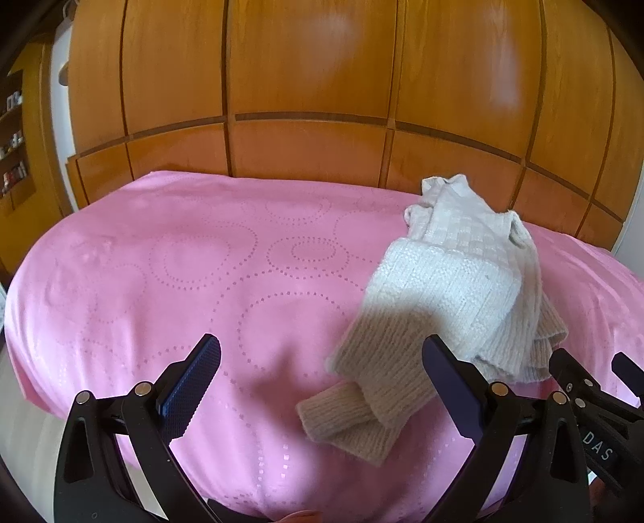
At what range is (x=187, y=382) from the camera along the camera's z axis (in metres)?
0.076

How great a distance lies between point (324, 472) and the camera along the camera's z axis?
13.7 centimetres

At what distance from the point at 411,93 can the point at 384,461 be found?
61.1 cm

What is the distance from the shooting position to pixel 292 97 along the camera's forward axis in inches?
18.46

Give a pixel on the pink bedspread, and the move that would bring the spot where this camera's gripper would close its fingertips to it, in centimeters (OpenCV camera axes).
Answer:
(201, 274), offset (-14.6, -2.8, 15.0)

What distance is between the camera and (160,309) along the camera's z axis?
0.767 feet

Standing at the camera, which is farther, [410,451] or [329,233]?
[329,233]

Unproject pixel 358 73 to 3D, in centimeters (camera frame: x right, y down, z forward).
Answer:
(8.0, -41.8, 40.9)

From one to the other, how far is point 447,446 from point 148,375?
270 mm

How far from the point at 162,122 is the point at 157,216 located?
37.8 centimetres

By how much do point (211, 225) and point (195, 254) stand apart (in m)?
0.079

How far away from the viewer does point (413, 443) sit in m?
0.150

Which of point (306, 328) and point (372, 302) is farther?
point (306, 328)

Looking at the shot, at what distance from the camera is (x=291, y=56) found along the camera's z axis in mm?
400

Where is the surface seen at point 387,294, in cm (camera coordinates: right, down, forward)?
(4.9, 1.9, 17.8)

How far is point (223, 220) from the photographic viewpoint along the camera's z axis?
38.1 centimetres

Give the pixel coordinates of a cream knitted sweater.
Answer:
(451,297)

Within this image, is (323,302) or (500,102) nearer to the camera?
(323,302)

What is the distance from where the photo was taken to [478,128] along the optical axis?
42.3cm
